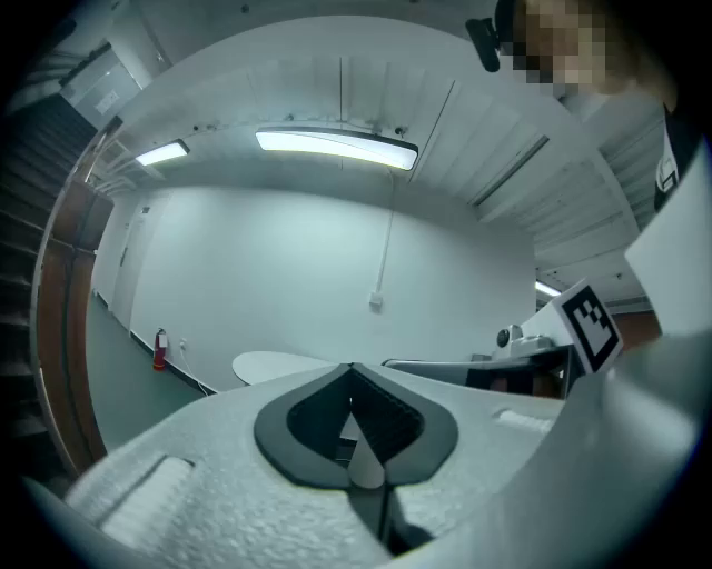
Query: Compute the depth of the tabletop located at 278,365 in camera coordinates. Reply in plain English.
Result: Along the camera's viewing axis, the tabletop located at 278,365 is 0.94 meters out.
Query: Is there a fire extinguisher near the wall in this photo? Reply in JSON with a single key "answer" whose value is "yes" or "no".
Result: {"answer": "yes"}
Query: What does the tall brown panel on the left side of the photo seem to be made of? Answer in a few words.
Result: Wood
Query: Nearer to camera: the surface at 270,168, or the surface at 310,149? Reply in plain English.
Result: When the surface at 270,168 and the surface at 310,149 are compared by distance to the camera, the closer is the surface at 310,149.
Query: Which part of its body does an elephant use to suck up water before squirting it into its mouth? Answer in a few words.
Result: Its trunk
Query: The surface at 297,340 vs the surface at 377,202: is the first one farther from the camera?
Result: no
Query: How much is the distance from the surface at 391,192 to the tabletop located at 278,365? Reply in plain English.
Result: The distance separating the surface at 391,192 and the tabletop located at 278,365 is roughly 1.77 meters.
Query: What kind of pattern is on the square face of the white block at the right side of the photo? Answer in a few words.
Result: Black-and-white blocky marker pattern
